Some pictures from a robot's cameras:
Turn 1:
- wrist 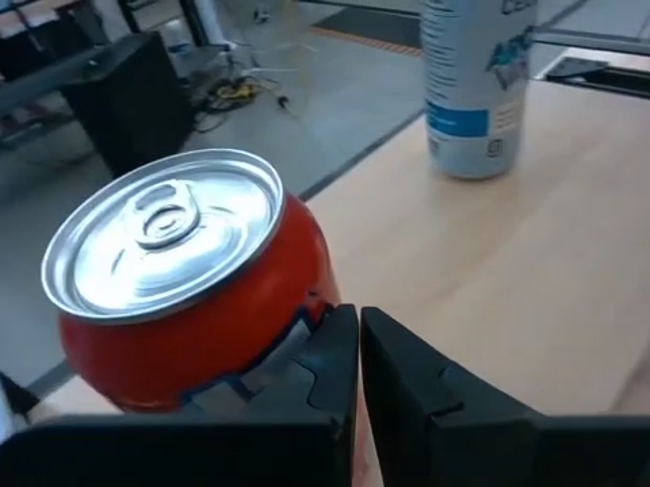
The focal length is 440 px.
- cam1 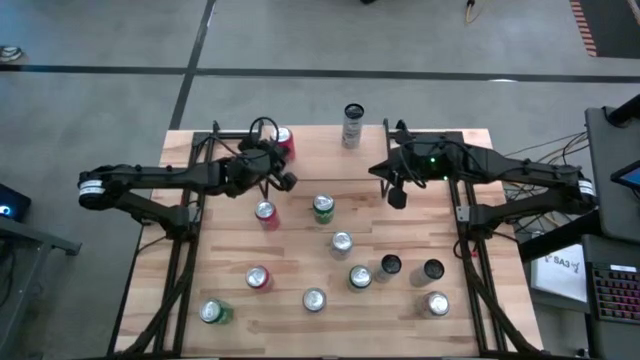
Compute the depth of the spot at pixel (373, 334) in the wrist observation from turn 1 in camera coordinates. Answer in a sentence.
Along the camera's viewing axis, the spot at pixel (373, 334) in the wrist observation from turn 1 is 87 millimeters out.

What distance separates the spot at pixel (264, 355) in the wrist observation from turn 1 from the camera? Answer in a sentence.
In camera coordinates, the spot at pixel (264, 355) in the wrist observation from turn 1 has a depth of 100 millimeters.

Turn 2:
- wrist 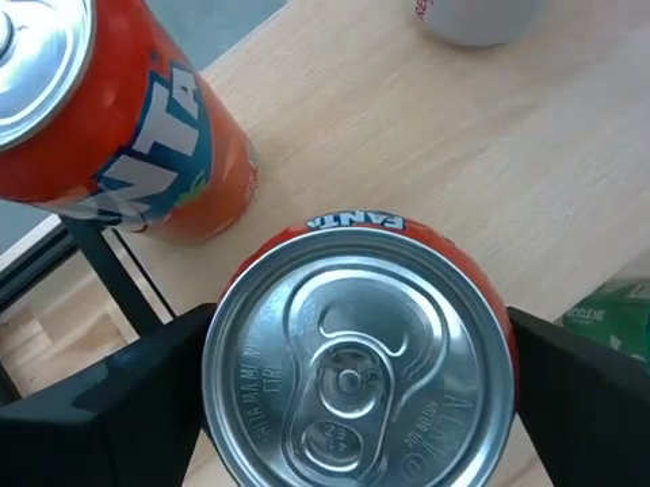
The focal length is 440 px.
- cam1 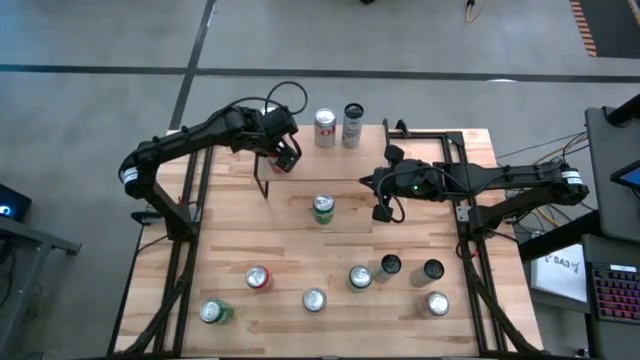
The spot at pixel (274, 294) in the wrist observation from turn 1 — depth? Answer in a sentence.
The spot at pixel (274, 294) in the wrist observation from turn 1 sits 101 millimeters from the camera.

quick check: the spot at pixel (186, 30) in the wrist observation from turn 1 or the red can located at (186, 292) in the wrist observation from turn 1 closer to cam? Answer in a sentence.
Of the spot at pixel (186, 30) in the wrist observation from turn 1 and the red can located at (186, 292) in the wrist observation from turn 1, the camera is closer to the red can located at (186, 292) in the wrist observation from turn 1.

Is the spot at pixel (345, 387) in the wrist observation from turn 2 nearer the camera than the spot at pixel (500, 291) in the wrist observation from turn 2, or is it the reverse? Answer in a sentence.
Of the spot at pixel (345, 387) in the wrist observation from turn 2 and the spot at pixel (500, 291) in the wrist observation from turn 2, the one in front from the camera's view is the spot at pixel (345, 387) in the wrist observation from turn 2.

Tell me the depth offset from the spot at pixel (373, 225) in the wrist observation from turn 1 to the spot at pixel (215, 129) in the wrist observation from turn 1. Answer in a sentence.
Compared with the spot at pixel (373, 225) in the wrist observation from turn 1, the spot at pixel (215, 129) in the wrist observation from turn 1 is farther from the lens by 2297 millimeters.

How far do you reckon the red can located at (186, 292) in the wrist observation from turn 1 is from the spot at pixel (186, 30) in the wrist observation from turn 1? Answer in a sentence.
The red can located at (186, 292) in the wrist observation from turn 1 and the spot at pixel (186, 30) in the wrist observation from turn 1 sit about 3624 millimeters from each other.

